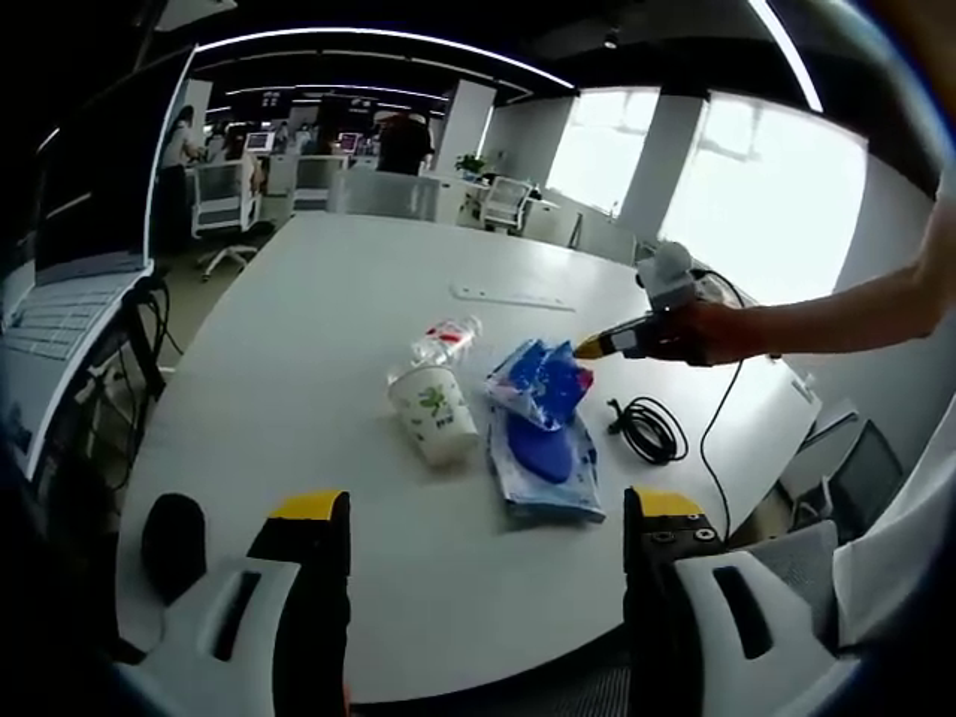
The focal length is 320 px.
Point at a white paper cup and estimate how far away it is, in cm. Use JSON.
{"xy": [426, 396], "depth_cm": 28.4}
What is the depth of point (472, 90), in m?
4.361
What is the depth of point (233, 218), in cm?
154.7
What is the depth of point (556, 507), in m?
0.258
